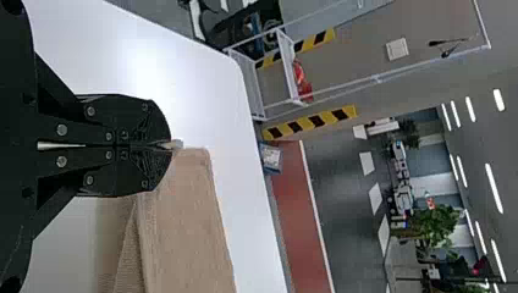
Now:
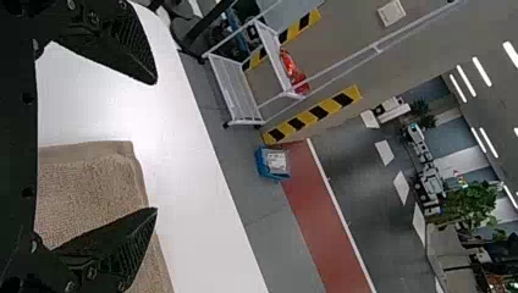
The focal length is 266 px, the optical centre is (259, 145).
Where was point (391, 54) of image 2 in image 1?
[390, 85]
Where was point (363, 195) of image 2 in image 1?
[339, 200]
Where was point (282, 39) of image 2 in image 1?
[297, 49]
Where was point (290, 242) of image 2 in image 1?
hidden
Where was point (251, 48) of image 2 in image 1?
[266, 49]
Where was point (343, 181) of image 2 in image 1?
[325, 184]
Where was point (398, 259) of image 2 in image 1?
[359, 262]
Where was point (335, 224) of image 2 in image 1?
[310, 221]
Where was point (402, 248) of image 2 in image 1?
[364, 253]
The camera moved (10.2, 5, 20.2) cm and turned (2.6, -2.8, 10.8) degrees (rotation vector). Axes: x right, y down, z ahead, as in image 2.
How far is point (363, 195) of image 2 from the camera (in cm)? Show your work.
Match in image 1: (339, 200)
Lens distortion: small
Without the rotation = (339, 200) rotated by (-2.6, 2.8, -10.8) degrees = (364, 196)
Shift in x = 364 - 363 = 1 px, too small to triangulate
Depth ≈ 377.6 cm
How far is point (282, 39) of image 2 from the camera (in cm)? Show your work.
Match in image 1: (297, 49)
Lens distortion: small
Without the rotation = (297, 49) rotated by (-2.6, 2.8, -10.8) degrees = (292, 55)
Shift in y = 55 - 39 = 16 px
Pixels from centre = 55 - 145 = -90 px
Depth = (focal length · move down - pixels from centre · move ahead) / shift = (266 · 5 - (-90) · 20.2) / 16 = (1330 - (-1818)) / 16 = 3148 / 16 = 196.8 cm
